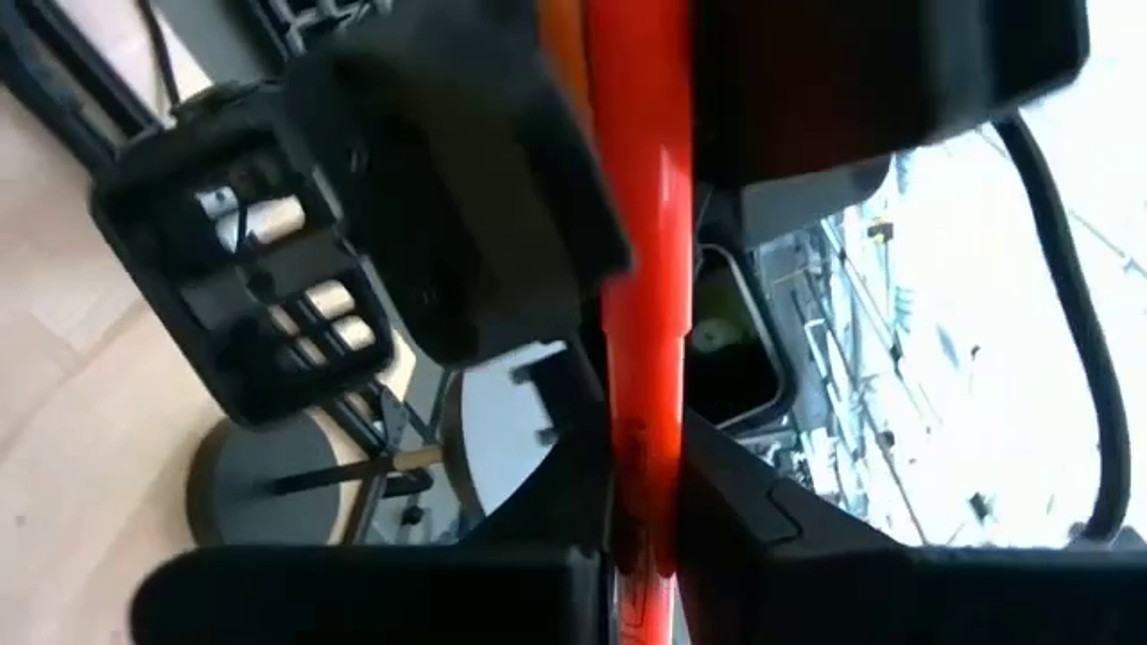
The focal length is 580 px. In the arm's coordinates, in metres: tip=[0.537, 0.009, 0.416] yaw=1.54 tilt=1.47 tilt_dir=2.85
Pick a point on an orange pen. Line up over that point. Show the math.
Orange pen: pixel (644, 305)
Spot straight below the gripper: left of the image
Error right in the image ≈ -0.035 m (measured parallel to the ground, though from here the point appears right of the landing spot)
Error up in the image ≈ -0.015 m
Image right, in the arm's axes = (cos(yaw), sin(yaw)) = (cos(1.54), sin(1.54)) = (0.031, 1.000)
Image up, in the arm's axes = (-sin(yaw), cos(yaw)) = (-1.000, 0.031)
Move = error right × image right + error up × image up = -0.035 × (0.031, 1.000) + (-0.015) × (-1.000, 0.031) = (0.014, -0.035) m
New position = tip + move = (0.537, 0.009) + (0.014, -0.035) = (0.551, -0.026) m
Distance to move = √(0.014² + (-0.035)²) = 0.038 m
Lined up already (within 0.02 m)? 0.038 ≥ 0.02, so no
